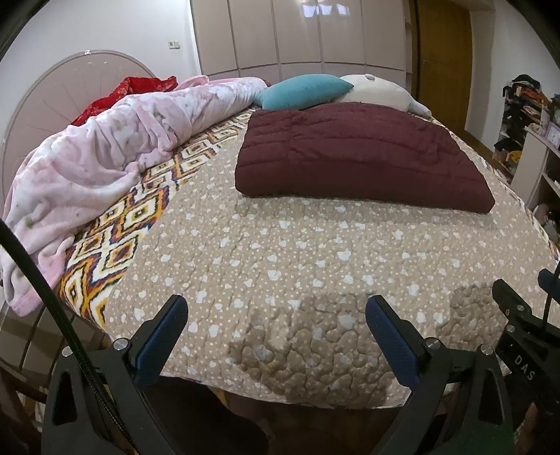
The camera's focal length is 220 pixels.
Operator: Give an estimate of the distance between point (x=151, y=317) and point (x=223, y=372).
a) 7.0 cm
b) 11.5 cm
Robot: b) 11.5 cm
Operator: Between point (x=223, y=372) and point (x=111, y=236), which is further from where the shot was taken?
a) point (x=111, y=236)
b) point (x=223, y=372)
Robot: a) point (x=111, y=236)
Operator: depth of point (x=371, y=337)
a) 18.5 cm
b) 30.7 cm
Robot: a) 18.5 cm
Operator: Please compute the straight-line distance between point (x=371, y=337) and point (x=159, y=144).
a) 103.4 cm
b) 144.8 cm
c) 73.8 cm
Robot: c) 73.8 cm
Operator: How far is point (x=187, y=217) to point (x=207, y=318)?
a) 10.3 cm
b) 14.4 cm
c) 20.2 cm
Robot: c) 20.2 cm
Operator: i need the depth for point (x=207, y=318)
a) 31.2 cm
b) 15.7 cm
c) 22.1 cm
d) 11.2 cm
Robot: c) 22.1 cm
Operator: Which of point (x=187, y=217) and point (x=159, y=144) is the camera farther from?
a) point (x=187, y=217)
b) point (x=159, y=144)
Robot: b) point (x=159, y=144)
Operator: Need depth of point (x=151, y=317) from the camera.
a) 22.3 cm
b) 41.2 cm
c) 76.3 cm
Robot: a) 22.3 cm
